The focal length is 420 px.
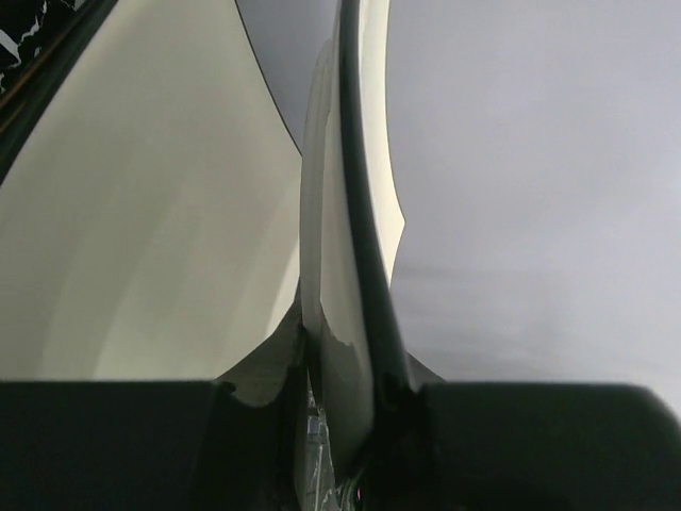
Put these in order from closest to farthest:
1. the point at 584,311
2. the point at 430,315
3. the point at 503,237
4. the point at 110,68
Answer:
the point at 110,68 < the point at 503,237 < the point at 584,311 < the point at 430,315

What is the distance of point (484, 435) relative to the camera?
33 millimetres

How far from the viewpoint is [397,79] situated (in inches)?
12.56

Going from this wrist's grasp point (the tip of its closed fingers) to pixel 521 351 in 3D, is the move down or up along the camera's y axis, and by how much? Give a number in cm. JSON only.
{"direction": "down", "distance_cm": 10.7}

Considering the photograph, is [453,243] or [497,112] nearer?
[497,112]

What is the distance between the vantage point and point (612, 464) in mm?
30

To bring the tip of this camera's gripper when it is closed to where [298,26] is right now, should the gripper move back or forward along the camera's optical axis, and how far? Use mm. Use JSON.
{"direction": "forward", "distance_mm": 156}

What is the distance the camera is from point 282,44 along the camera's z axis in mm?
318

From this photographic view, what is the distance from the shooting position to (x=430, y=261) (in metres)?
0.47

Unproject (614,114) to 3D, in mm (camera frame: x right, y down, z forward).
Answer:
(202, -107, 304)

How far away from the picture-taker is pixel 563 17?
265 mm

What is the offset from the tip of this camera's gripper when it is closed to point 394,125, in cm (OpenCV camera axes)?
(4.6, -13.2, 19.9)

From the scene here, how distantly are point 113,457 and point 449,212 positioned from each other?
0.40 m

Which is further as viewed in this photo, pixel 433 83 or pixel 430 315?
pixel 430 315

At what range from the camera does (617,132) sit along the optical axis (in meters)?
0.31

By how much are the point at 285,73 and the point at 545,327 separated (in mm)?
419

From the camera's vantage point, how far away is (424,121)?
341 mm

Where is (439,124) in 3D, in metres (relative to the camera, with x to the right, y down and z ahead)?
(0.080, -0.111, 0.339)

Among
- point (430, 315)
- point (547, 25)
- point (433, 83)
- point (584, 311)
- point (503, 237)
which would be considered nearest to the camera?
point (547, 25)

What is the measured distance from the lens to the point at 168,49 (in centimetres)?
23.1

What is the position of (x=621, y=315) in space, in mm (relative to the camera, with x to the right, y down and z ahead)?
(320, 64, 469)

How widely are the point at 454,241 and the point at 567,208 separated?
4.31 inches

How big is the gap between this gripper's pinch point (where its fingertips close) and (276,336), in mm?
45

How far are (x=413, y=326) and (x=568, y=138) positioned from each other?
32.1cm

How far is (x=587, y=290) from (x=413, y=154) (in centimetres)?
25.4

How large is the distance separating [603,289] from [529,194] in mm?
162
